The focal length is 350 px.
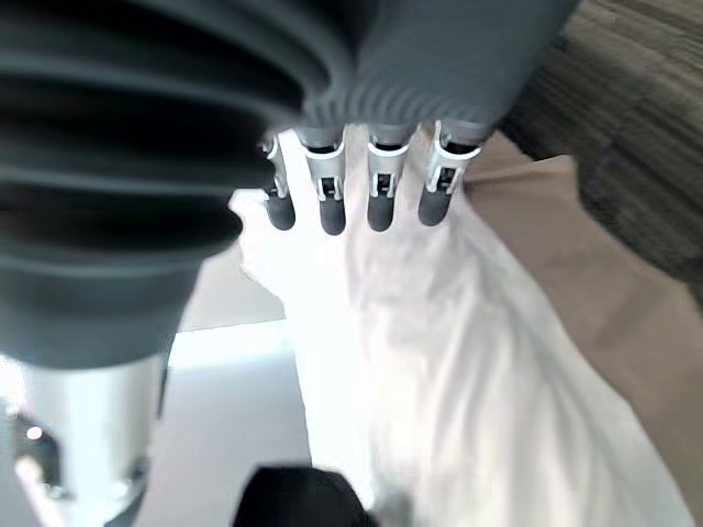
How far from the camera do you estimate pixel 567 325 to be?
13.61 inches

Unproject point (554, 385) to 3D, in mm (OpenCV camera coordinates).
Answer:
(184, 89, 292)

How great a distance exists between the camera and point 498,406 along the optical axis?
0.284 meters

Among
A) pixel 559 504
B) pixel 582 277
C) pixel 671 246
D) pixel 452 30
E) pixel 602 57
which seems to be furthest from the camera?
pixel 602 57

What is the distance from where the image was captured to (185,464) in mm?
1036

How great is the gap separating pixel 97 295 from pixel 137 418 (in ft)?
0.246

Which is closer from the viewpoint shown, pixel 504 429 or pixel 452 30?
pixel 452 30

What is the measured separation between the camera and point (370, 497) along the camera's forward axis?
324mm

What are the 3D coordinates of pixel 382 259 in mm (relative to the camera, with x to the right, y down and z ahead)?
(55, -24, 398)

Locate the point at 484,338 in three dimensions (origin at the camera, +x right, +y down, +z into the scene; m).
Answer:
(0.138, 0.054, 0.320)

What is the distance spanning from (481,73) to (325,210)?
0.326ft

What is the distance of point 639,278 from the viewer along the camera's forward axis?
37.0 cm

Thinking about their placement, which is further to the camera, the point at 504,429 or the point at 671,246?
the point at 671,246

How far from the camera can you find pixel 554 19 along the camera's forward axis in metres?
0.062

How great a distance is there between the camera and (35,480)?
0.122 metres

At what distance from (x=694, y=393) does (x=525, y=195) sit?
272 millimetres

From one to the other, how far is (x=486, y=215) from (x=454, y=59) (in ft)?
1.347

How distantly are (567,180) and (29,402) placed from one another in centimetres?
55.5

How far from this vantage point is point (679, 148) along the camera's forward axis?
1.542 feet

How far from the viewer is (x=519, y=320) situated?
337 mm

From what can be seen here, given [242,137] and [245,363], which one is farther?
[245,363]

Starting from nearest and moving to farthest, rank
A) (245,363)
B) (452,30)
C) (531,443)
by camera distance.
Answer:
1. (452,30)
2. (531,443)
3. (245,363)

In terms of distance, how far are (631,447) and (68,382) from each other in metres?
0.369
